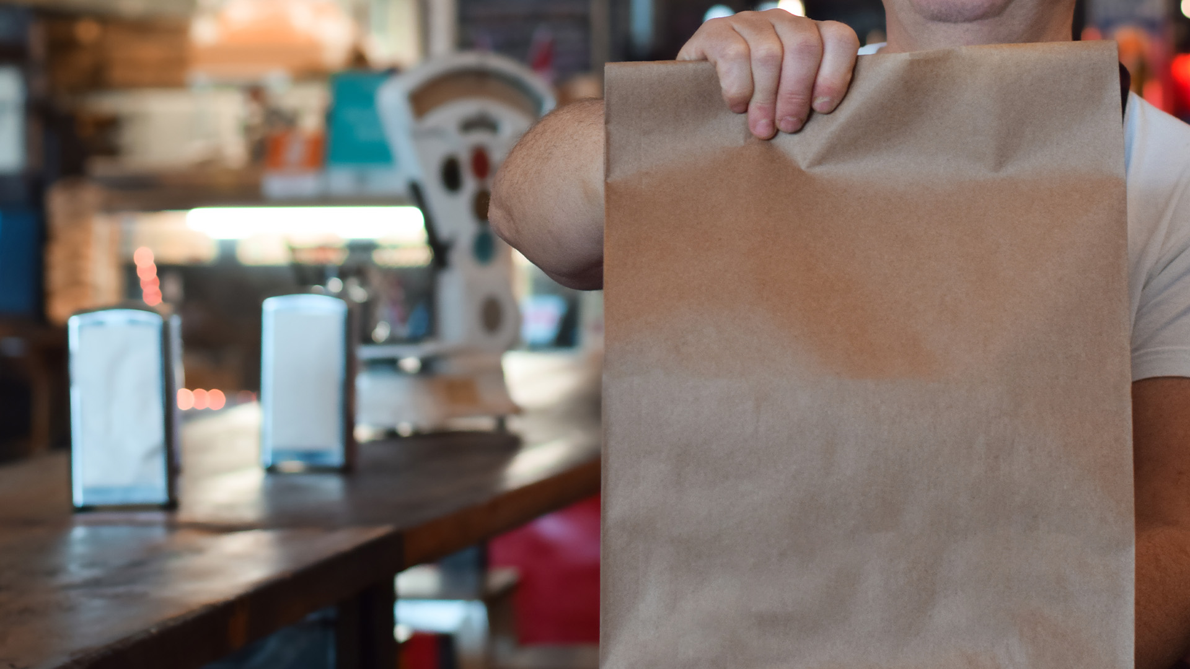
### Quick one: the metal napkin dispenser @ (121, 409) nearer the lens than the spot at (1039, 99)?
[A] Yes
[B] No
[B]

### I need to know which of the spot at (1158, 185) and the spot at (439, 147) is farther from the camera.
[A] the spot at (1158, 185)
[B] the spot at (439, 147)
[B]

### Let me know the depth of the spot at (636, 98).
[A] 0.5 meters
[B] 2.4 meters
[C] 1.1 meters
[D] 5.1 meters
[C]

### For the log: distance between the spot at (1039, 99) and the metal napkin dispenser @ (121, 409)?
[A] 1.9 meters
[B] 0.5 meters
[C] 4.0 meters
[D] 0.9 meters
[D]

